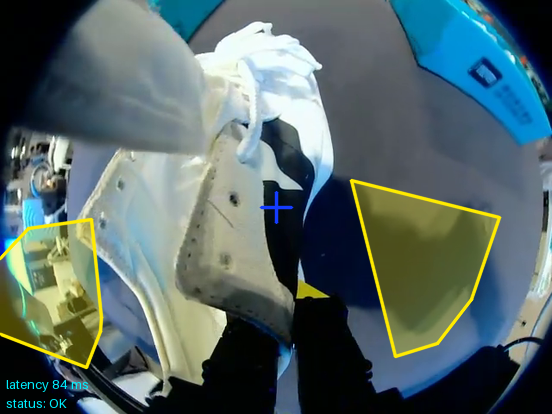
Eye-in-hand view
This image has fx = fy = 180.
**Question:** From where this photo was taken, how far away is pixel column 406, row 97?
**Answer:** I'd estimate 15.5 cm.

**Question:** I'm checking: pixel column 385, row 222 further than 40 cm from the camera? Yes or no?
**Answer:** No

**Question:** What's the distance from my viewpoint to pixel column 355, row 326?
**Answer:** That's 17.1 cm.

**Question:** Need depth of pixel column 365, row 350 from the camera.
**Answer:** The depth is 16.9 cm.

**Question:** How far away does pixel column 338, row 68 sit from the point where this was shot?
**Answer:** Depth: 16.5 cm.

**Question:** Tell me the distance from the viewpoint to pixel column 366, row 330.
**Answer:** Looks like 16.9 cm.

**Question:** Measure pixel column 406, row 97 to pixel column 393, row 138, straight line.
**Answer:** Straight line: 7.0 cm.

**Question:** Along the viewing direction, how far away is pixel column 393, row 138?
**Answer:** Estimated at 16.1 cm.

